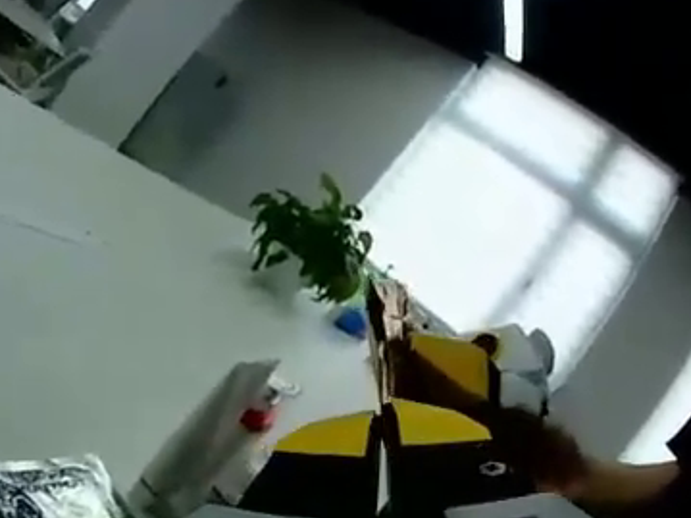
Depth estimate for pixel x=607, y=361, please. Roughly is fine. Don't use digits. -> eighty-one inches
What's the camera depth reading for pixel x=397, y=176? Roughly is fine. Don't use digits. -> one hundred eight inches
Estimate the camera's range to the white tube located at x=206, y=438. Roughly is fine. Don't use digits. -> ten inches
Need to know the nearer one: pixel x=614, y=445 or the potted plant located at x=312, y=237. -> the potted plant located at x=312, y=237
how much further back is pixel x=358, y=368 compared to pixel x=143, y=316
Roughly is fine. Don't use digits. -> twenty-two inches
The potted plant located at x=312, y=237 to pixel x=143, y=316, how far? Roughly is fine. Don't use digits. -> twenty-four inches
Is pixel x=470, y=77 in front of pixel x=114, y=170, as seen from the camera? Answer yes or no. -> no
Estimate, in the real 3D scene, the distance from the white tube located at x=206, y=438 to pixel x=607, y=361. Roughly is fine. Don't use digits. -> ninety-nine inches
